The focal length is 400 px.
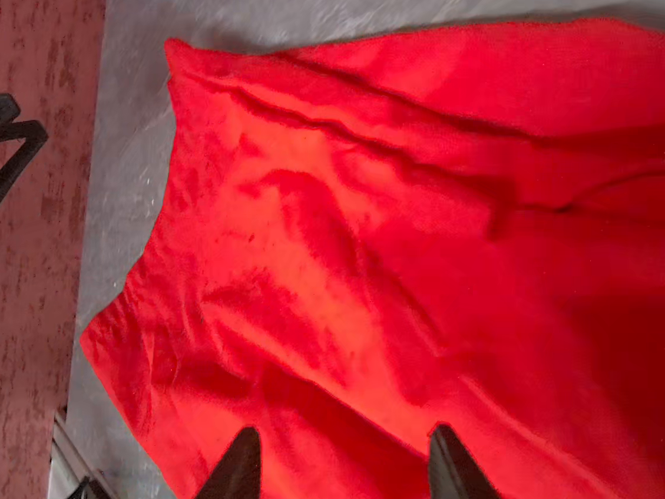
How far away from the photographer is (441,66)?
0.19 m

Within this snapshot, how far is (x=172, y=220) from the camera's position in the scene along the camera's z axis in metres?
0.39

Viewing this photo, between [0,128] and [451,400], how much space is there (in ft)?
1.07

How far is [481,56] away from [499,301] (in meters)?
0.10

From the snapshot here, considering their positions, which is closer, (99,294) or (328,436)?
(328,436)

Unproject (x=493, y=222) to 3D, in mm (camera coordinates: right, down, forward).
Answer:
(65, -11, 158)

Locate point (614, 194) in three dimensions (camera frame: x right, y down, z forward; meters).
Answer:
(0.099, -0.018, 0.136)

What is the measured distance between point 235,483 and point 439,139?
15.5 cm

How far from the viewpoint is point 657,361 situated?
0.12 meters

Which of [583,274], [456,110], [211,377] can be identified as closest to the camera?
[583,274]

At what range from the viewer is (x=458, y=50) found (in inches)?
7.24

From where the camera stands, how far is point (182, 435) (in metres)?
0.31

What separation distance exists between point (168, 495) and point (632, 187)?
0.43 m

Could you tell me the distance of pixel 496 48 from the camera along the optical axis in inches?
6.69

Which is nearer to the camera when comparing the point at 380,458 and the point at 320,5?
the point at 380,458

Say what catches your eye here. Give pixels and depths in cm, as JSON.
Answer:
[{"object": "red cloth", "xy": [346, 429], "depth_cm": 22.1}]

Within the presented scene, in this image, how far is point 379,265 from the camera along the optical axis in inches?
7.59

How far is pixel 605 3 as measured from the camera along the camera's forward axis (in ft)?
0.50
